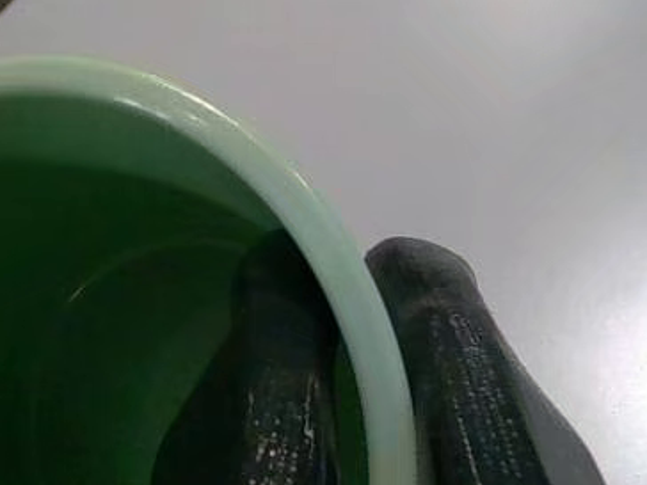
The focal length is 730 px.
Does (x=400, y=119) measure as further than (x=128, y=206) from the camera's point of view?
Yes

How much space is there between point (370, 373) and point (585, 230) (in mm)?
179

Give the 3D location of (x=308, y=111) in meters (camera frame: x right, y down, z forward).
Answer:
(-0.007, -0.056, 0.307)

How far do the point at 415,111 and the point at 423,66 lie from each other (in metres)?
0.03

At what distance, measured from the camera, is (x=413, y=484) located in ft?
0.21

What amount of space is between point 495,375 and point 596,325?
0.522ft

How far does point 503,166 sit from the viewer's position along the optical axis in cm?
25.3

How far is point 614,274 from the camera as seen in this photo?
0.22 meters

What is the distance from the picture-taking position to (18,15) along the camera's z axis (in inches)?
18.32

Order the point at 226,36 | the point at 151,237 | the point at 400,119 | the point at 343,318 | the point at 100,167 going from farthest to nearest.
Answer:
1. the point at 226,36
2. the point at 400,119
3. the point at 151,237
4. the point at 100,167
5. the point at 343,318

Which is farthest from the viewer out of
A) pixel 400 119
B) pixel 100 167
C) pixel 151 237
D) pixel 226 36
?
pixel 226 36

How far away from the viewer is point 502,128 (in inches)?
10.36

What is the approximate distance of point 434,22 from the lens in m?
0.31

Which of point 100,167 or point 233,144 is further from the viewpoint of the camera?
point 100,167

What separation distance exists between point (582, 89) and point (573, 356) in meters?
0.10

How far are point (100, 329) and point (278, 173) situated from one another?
0.08 metres

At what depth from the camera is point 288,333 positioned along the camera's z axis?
2.62 inches

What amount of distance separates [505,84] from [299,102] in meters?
0.09

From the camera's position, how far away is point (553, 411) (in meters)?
0.07

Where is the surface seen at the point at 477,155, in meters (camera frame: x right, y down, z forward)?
(0.055, -0.031, 0.260)

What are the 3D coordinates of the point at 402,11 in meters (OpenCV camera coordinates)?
(0.035, -0.103, 0.322)

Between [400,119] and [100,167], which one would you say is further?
[400,119]

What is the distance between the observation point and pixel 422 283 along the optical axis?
0.08 m
